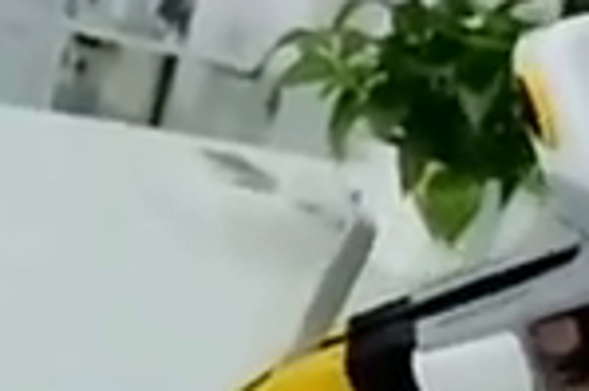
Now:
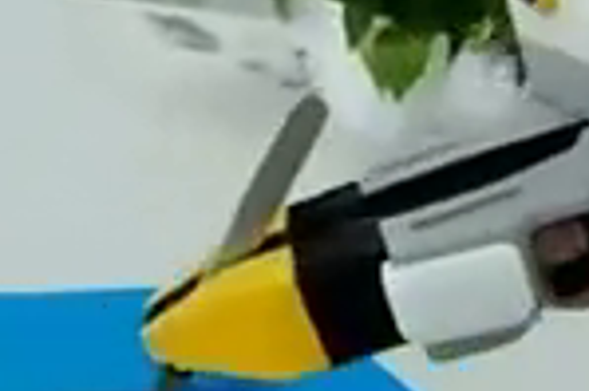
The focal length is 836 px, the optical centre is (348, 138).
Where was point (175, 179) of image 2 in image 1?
[231, 317]
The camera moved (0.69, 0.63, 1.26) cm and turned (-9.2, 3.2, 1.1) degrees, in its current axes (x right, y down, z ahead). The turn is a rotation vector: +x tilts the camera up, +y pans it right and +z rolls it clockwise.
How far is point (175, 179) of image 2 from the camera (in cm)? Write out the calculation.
Same point in image 1: (231, 317)
Lens distortion: small
With the camera's turn undone = (231, 317) rotated by (9.2, -3.2, -1.1) degrees = (188, 184)
Parallax in x = 188 - 175 = 13 px
Pixels from centre = 188 - 348 = -160 px
Depth = (focal length * move right - pixels from centre * move ahead) / parallax = (836 * 0.69 - (-160) * 1.26) / 13 = (576.84 - (-201.6)) / 13 = 778.44 / 13 = 59.9 cm
